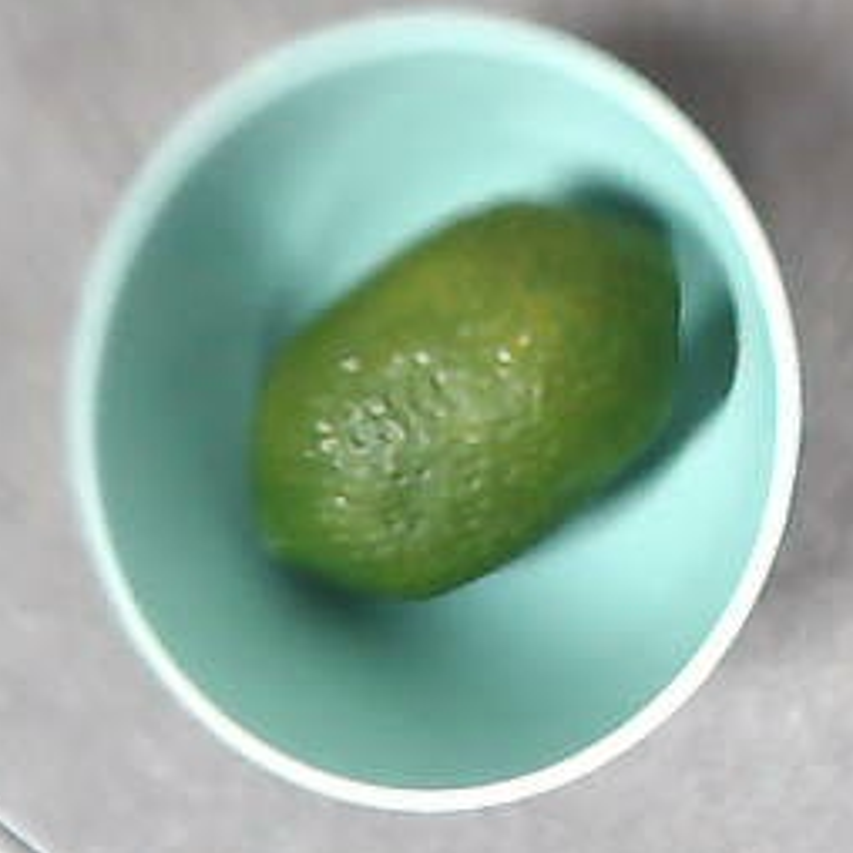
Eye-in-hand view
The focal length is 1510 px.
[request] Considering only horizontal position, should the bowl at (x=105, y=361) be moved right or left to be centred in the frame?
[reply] Right.
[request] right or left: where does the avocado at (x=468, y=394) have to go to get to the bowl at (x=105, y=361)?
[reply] Left.
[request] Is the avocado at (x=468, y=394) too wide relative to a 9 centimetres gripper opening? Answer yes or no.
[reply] No.
